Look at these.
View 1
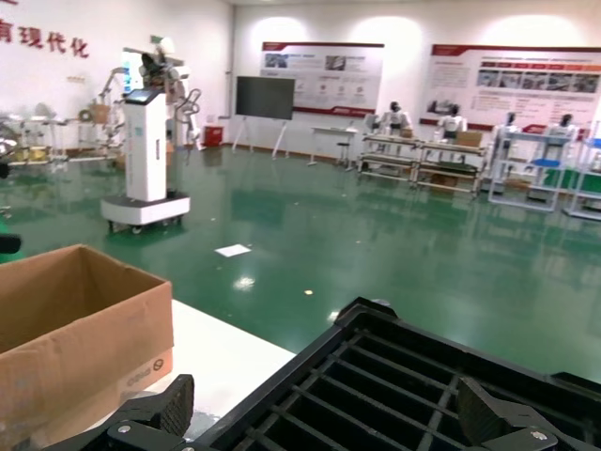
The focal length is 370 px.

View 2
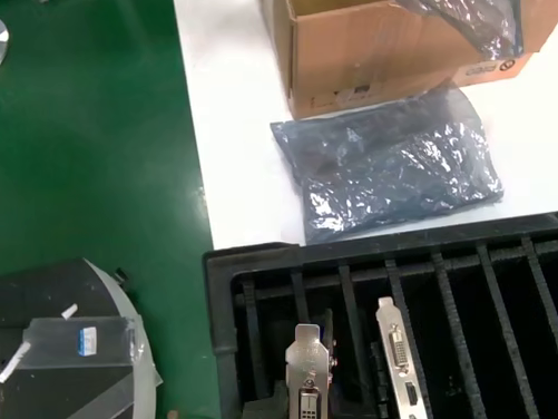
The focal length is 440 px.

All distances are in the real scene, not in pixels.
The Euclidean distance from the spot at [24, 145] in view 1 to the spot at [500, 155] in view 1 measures 670 centimetres.
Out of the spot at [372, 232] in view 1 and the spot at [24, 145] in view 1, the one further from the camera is the spot at [24, 145] in view 1.
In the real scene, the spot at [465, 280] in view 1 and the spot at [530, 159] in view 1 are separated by 369 centimetres, point to point.
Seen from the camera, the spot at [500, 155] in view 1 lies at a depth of 557 centimetres.
